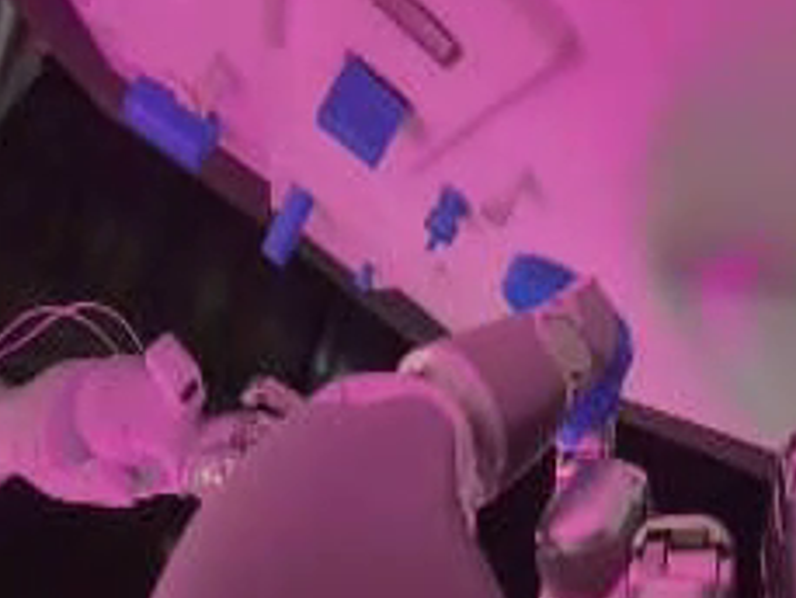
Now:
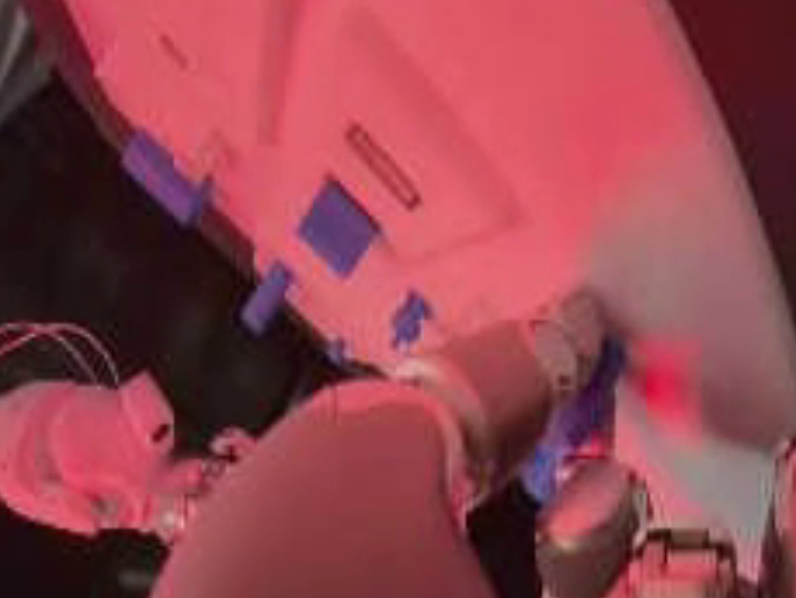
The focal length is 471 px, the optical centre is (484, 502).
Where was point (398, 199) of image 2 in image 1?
[431, 57]
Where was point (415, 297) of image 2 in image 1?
[449, 192]
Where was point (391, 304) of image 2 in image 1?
[423, 203]
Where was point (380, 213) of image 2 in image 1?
[410, 85]
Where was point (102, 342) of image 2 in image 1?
[122, 311]
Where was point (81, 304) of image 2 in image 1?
[99, 276]
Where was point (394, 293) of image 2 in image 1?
[426, 190]
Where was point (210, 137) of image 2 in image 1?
[212, 60]
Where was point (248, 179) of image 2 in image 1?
[257, 96]
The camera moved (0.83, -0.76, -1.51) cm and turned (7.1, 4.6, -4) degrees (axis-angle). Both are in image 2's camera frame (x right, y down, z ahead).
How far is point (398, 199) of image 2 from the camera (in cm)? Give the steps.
Match in image 1: (431, 57)
Lens distortion: too large to triangulate
Estimated depth ≈ 11.7 cm
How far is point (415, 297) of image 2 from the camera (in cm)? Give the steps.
Match in image 1: (449, 192)
Lens distortion: too large to triangulate
Estimated depth ≈ 18.8 cm
